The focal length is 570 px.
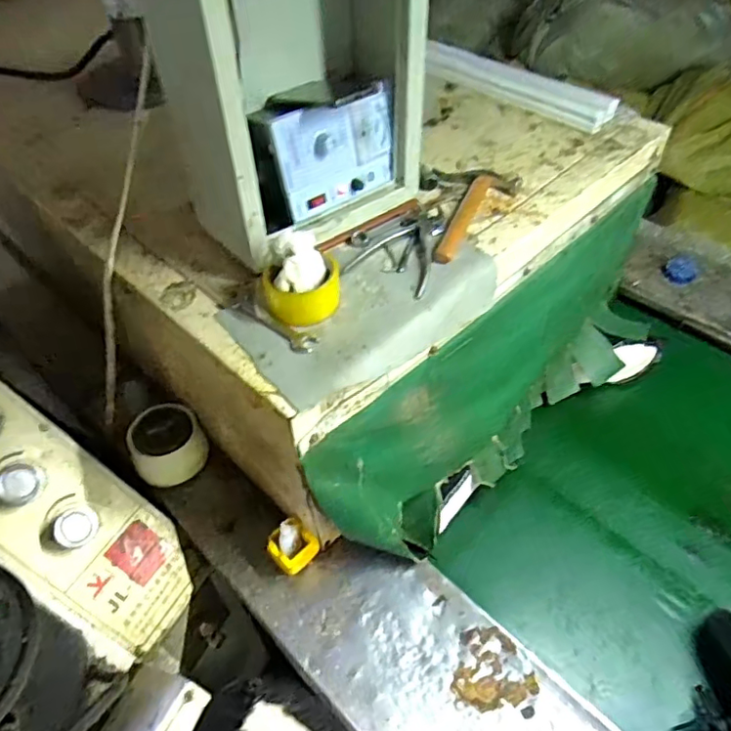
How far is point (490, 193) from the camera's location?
90.0 centimetres

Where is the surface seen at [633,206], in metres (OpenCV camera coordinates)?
(0.506, -0.300, 1.076)

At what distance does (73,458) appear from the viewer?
0.888 meters

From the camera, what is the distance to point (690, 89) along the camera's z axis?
210.8 cm

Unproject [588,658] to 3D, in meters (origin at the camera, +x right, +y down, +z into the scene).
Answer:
(0.319, 0.418, 0.816)

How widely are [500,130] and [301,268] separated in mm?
556

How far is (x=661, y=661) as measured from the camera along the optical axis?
809 millimetres

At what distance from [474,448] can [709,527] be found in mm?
399

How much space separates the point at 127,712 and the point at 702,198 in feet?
7.120

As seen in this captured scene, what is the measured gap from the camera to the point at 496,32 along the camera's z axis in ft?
7.103

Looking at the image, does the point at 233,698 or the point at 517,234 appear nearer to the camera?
the point at 233,698

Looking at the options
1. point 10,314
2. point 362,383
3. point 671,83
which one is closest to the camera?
point 362,383

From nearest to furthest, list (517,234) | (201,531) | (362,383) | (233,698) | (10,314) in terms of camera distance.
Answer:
(233,698) → (362,383) → (517,234) → (201,531) → (10,314)

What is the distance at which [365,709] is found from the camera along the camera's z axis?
0.738 meters

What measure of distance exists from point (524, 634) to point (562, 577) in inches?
4.43

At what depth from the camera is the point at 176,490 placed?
95.8 cm

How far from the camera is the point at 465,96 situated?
43.63 inches

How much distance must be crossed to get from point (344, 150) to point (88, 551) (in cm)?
69.7

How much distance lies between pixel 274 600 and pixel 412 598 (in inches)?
7.90

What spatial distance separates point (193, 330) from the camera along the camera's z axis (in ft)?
2.362

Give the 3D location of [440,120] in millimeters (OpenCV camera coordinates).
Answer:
(141, -462, 1073)

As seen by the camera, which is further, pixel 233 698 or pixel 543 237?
pixel 543 237

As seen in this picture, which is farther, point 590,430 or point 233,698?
point 590,430
